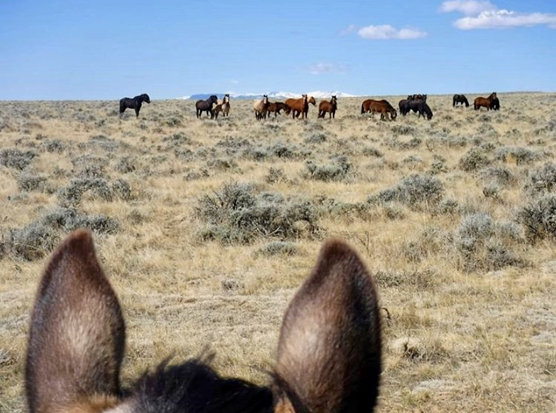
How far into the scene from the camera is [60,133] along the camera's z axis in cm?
2916

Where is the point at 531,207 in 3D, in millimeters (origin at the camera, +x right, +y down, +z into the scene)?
(3961, 10, 9289)

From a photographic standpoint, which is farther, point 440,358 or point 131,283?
point 131,283

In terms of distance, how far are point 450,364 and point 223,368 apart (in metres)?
2.01

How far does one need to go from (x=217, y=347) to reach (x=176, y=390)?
481 cm

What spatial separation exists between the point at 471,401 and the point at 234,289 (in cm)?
345

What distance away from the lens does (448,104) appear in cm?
5941

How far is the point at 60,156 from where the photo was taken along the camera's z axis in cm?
2011

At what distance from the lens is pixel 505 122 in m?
32.6

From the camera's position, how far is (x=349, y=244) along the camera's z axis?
4.38 feet

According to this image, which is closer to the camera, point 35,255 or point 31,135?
point 35,255

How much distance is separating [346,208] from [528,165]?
731 centimetres

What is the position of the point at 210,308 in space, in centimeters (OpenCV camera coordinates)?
(-77, 117, 682)

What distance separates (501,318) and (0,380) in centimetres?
485

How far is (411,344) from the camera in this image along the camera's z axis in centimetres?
560

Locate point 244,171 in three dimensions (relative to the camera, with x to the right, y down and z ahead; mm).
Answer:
(-895, -941, 16016)

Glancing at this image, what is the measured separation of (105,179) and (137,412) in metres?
13.9

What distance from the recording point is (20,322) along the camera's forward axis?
646 centimetres

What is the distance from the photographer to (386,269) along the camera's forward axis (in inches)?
303

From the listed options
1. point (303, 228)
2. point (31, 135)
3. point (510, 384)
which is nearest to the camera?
point (510, 384)

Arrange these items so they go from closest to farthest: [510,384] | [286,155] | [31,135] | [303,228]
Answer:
[510,384], [303,228], [286,155], [31,135]

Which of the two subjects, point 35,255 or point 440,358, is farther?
point 35,255

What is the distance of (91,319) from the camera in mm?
1375
